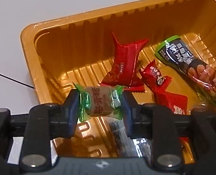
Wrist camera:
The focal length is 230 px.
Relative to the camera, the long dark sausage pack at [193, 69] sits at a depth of 11 in.
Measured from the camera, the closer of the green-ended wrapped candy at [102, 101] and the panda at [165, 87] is the green-ended wrapped candy.
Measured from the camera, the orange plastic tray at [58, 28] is 9 in away.
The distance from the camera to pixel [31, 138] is 3 in.
